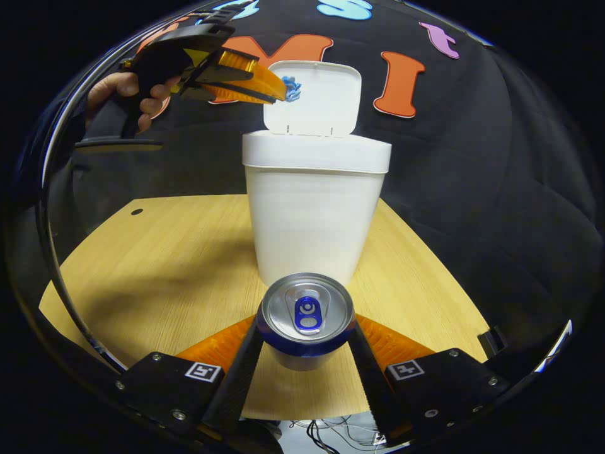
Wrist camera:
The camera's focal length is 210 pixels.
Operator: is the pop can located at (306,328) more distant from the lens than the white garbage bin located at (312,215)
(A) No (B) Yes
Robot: (A) No
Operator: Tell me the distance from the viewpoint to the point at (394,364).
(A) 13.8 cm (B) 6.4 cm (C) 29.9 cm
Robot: (B) 6.4 cm
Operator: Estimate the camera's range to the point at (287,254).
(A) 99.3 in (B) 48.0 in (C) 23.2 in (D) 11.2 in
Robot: (D) 11.2 in
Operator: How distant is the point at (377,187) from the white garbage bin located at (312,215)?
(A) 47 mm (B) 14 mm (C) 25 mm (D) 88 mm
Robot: (D) 88 mm
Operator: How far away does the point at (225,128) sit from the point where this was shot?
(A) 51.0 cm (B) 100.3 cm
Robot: (A) 51.0 cm
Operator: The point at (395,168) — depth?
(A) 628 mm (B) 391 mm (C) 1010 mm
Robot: (A) 628 mm
